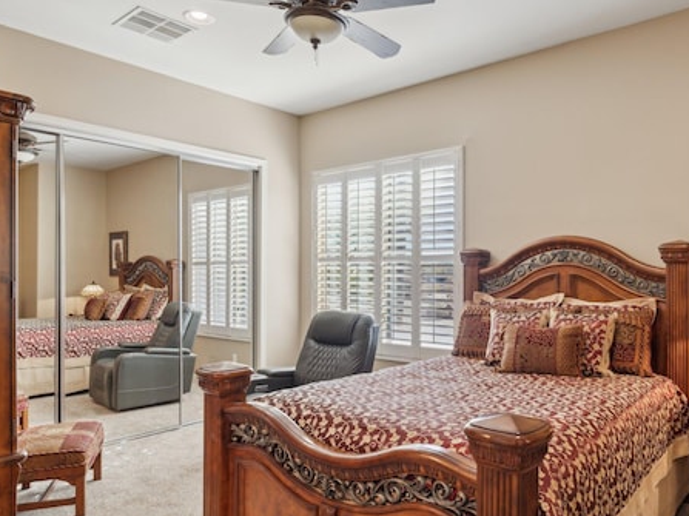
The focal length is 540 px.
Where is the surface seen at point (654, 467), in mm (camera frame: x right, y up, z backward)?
(1447, -981, -2347)

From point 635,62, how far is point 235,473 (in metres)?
3.36

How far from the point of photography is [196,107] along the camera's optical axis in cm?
478

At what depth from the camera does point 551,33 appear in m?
3.48

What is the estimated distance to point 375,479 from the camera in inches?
71.7

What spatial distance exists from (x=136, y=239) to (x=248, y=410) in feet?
8.20

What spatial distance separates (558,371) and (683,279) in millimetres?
1000

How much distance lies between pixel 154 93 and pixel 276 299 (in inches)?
82.8

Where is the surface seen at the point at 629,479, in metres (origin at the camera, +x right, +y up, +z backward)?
(1.16, -0.91, -2.06)

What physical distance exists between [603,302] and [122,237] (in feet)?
11.5

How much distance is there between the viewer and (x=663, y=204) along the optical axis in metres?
3.16

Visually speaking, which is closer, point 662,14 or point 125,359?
point 662,14

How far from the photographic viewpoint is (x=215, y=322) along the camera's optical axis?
193 inches

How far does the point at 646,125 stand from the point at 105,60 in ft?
12.6

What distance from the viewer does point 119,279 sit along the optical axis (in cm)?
428

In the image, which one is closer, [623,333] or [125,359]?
[623,333]

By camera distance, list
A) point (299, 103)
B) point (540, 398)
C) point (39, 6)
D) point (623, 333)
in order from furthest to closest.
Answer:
point (299, 103) > point (39, 6) > point (623, 333) > point (540, 398)

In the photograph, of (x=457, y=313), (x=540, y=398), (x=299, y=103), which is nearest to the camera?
(x=540, y=398)

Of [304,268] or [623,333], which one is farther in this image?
[304,268]

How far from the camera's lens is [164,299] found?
4.54m

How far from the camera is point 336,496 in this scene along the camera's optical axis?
197 cm

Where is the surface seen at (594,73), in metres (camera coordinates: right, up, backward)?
(1.70, 1.26, -3.50)

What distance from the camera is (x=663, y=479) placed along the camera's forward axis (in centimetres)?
250
